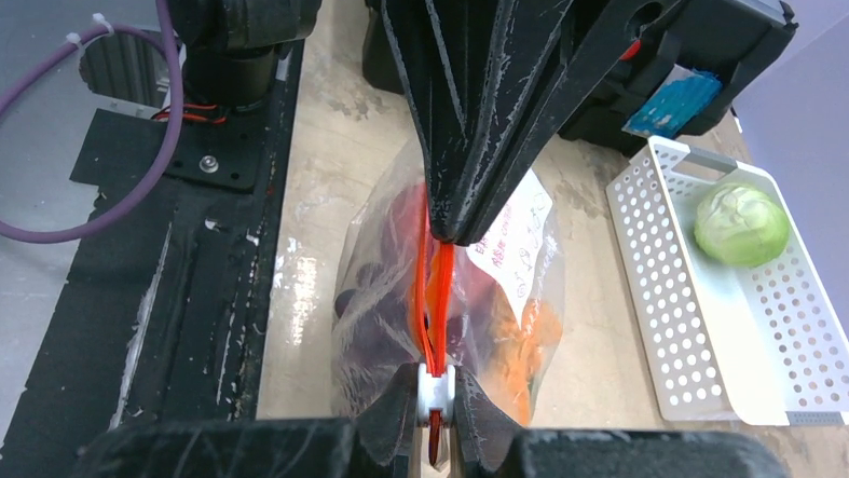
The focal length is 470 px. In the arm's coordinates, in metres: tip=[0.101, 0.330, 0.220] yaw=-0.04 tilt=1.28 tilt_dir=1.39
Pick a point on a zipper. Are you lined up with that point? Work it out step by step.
Zipper: at (432, 285)
Going straight down, the gripper lands at: (313, 452)
Gap right in the picture ~ -0.008 m, after correcting for the viewing angle (in raw pixels, the point is right of the landing spot)
Gap up in the picture ~ 0.021 m
Picture right, in the arm's axes = (cos(yaw), sin(yaw)) = (cos(-0.04), sin(-0.04)) = (0.999, -0.040)
Picture up, in the arm's axes = (-sin(yaw), cos(yaw)) = (0.040, 0.999)
Move = gap right * picture right + gap up * picture up = -0.008 * (0.999, -0.040) + 0.021 * (0.040, 0.999) = (-0.007, 0.021) m
New position = tip + move = (0.101, 0.330) + (-0.007, 0.021) = (0.094, 0.351) m
Length of the move = sqrt((-0.007)**2 + 0.021**2) = 0.022 m
Lined up (within 0.02 m)? 0.022 >= 0.02, so no
